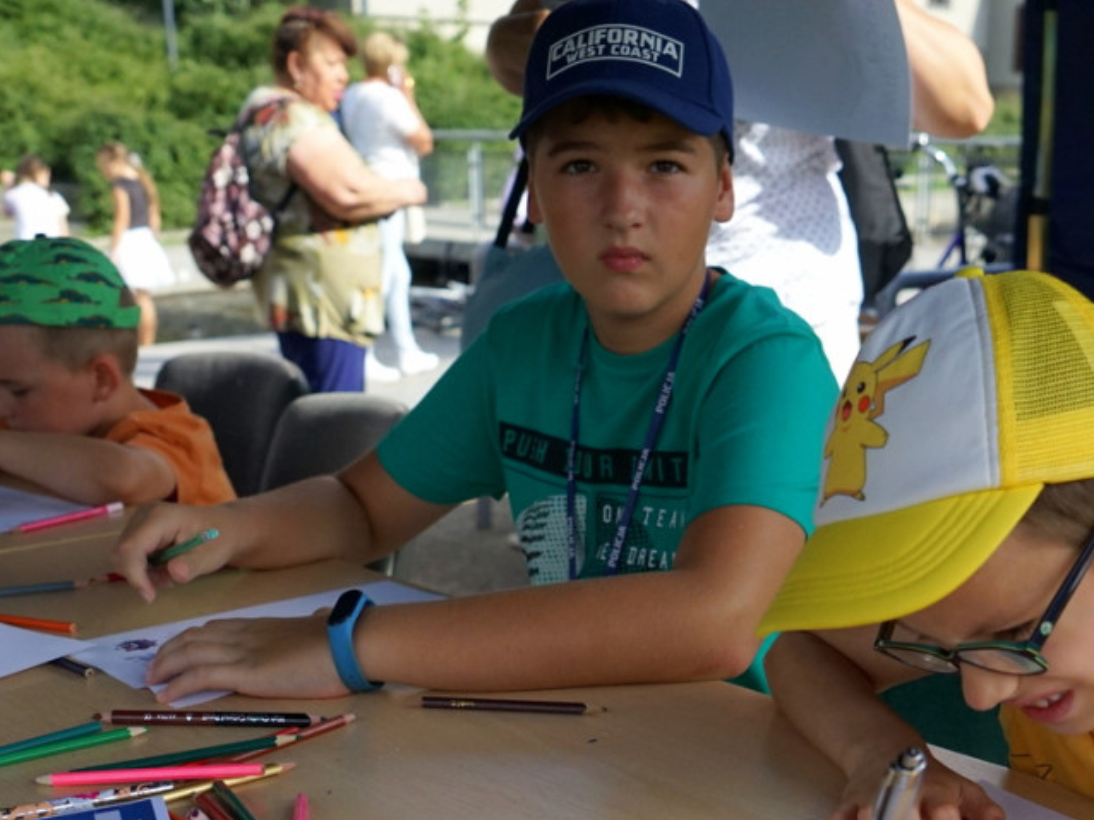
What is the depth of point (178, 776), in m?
1.278
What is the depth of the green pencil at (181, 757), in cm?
133.5
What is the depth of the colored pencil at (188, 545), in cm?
188.6
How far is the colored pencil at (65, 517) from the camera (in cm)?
230.9
